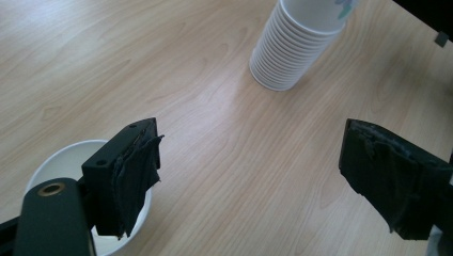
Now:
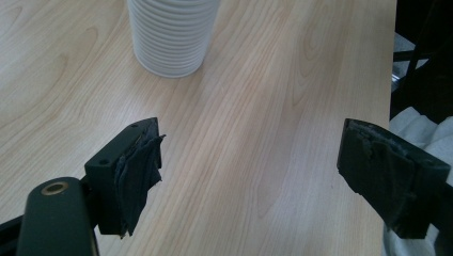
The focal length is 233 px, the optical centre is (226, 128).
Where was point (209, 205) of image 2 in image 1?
[286, 186]
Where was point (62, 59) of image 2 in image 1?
[204, 61]
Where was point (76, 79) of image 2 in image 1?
[210, 76]
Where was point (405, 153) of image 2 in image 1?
on the gripper
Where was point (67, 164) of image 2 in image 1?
[198, 130]
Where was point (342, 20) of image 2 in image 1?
[415, 75]
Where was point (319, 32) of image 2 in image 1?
[393, 80]
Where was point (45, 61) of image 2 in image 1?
[194, 60]
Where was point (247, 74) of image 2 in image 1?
[327, 100]
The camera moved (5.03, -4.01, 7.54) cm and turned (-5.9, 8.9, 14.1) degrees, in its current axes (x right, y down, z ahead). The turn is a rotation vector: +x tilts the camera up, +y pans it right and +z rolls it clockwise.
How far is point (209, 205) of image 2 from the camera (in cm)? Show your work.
Match in image 1: (286, 186)
Lens distortion: small
With the camera's turn undone = (286, 186) rotated by (5.9, -8.9, -14.1) degrees = (257, 149)
Parallax in y = 149 - 205 = -56 px
Pixels from centre = 149 - 128 = 21 px
Depth = (focal length * move down - pixels from centre * move ahead) / parallax = (233 * (-4.01) - 21 * 7.54) / (-56) = (-934.33 - 158.34) / (-56) = -1092.67 / (-56) = 19.5 cm
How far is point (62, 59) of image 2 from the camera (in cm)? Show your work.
Match in image 1: (204, 61)
Lens distortion: small
With the camera's turn undone = (204, 61) rotated by (5.9, -8.9, -14.1) degrees = (145, 44)
Parallax in x = 145 - 62 = 83 px
Pixels from centre = 145 - 226 = -81 px
Depth = (focal length * move right - pixels from centre * move ahead) / parallax = (233 * 5.03 - (-81) * 7.54) / 83 = (1171.99 - (-610.74)) / 83 = 1782.73 / 83 = 21.5 cm
